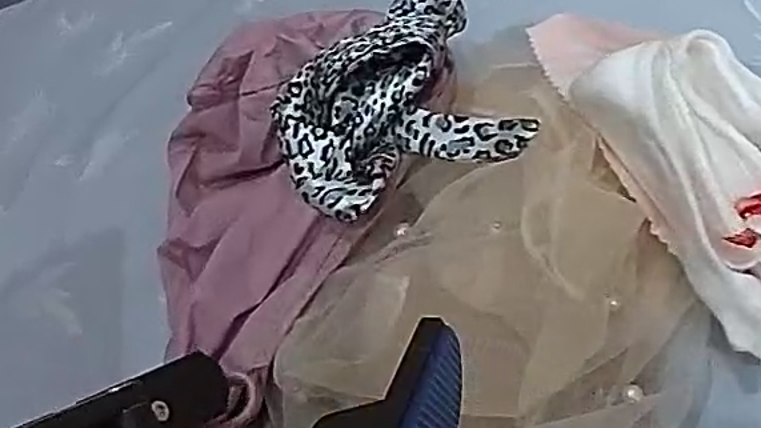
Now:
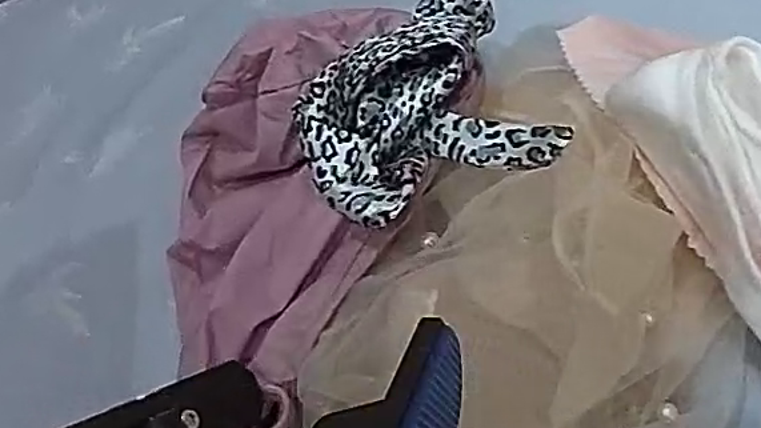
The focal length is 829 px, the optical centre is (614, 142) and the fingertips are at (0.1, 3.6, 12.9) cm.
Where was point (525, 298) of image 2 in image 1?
[495, 285]
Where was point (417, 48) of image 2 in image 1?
[388, 47]
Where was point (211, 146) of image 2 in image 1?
[197, 147]
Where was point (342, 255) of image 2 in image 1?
[318, 248]
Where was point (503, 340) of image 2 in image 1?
[477, 328]
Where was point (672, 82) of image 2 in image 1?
[629, 72]
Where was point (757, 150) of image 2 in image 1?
[716, 138]
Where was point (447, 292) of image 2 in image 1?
[418, 280]
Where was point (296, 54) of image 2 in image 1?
[275, 55]
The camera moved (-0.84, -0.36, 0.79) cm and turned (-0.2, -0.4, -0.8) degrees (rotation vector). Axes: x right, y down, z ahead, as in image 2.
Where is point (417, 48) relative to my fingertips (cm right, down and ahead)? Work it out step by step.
Match in image 1: (388, 47)
Lens distortion: too large to triangulate
Depth by eye ≈ 23.6 cm
Right of the camera = (x − centre x) × depth ÷ focal length = (417 − 614) × 23.6 ÷ 829 = -5.6 cm
Down from the camera = (y − centre y) × depth ÷ focal length = (48 − 142) × 23.6 ÷ 829 = -2.7 cm
From the fingertips = (right, down, depth) − fingertips = (-5.6, -2.7, 23.6) − (0.1, 3.6, 12.9) = (-5.7, -6.3, 10.7) cm
If I closed now, would that point be between the fingertips? no
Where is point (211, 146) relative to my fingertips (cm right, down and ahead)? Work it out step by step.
Match in image 1: (197, 147)
Lens distortion: too large to triangulate
Depth by eye ≈ 28.2 cm
Right of the camera ≈ -15.0 cm
Down from the camera ≈ 0.1 cm
From the fingertips = (right, down, depth) − fingertips = (-15.0, 0.1, 28.2) − (0.1, 3.6, 12.9) = (-15.1, -3.5, 15.3) cm
If I closed now, would that point be between the fingertips? no
